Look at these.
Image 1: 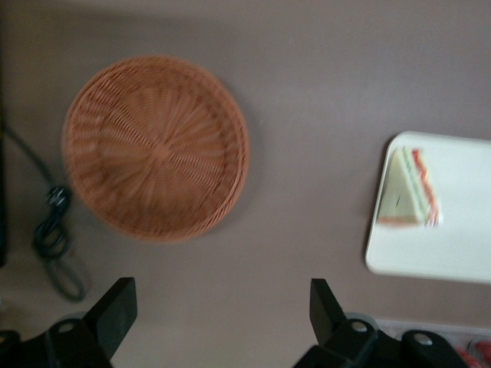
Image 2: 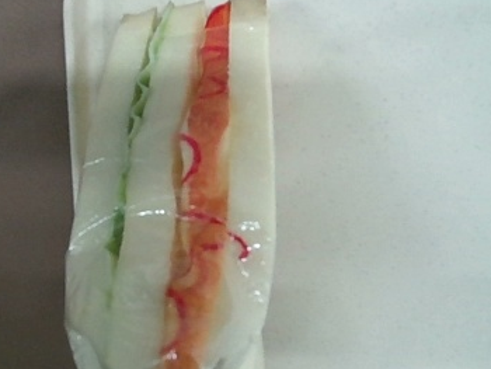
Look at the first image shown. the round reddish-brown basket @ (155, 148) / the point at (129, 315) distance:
40.5 cm.
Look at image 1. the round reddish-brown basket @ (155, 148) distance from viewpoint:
51.1 cm.
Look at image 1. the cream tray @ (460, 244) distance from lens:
57.1 cm.
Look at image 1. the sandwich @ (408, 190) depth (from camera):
47.6 cm.
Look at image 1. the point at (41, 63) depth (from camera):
48.7 cm.
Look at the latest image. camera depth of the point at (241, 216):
13.0 cm.
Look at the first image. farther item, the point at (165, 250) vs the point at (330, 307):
The point at (165, 250).
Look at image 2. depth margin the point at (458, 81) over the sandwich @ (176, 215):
6.2 cm.
